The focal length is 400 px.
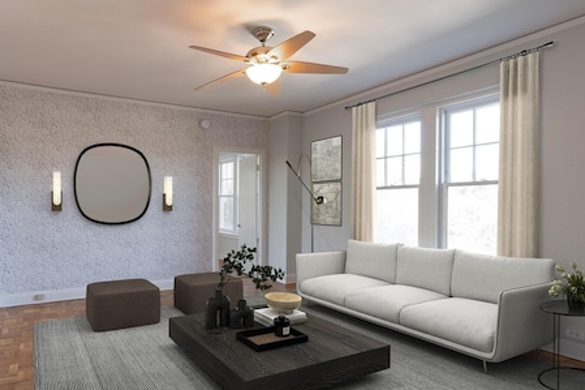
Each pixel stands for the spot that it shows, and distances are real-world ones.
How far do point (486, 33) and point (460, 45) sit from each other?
27 centimetres

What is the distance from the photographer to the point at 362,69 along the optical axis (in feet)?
14.7

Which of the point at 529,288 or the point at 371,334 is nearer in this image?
the point at 529,288

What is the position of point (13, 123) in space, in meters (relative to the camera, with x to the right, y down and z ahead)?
(-3.38, -0.87, 4.46)

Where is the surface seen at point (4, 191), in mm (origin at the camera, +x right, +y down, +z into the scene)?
(-3464, -50, 4389)

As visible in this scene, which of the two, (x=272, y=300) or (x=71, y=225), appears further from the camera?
(x=71, y=225)

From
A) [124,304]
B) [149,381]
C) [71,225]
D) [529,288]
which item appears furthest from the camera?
[71,225]

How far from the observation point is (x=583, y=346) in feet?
11.1

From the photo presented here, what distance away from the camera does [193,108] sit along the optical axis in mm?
5873

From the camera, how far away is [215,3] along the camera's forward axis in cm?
289

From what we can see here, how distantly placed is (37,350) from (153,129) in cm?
331

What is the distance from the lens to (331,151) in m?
5.81

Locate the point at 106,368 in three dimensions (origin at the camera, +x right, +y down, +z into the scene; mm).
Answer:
(-1405, 1307, 2790)

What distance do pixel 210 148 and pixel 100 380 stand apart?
397 cm

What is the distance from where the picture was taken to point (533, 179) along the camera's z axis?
3.66 metres

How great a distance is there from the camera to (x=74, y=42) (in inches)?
136

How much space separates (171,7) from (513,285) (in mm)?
3465

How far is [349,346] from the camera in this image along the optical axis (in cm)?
274

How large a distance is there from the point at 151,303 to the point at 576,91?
4.16m

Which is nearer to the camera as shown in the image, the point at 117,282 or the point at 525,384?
the point at 525,384

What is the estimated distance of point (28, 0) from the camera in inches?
107

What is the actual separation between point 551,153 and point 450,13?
1.46 metres

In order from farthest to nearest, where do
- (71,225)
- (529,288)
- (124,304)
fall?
(71,225)
(124,304)
(529,288)
